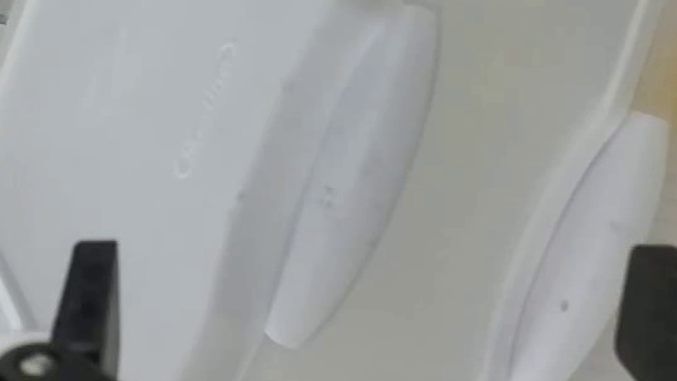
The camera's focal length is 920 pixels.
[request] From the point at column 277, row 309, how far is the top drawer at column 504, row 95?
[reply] 8.0 cm
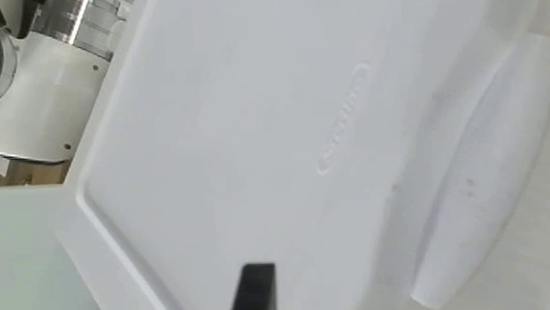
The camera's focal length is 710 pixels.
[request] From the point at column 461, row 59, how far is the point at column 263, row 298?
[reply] 10.3 cm
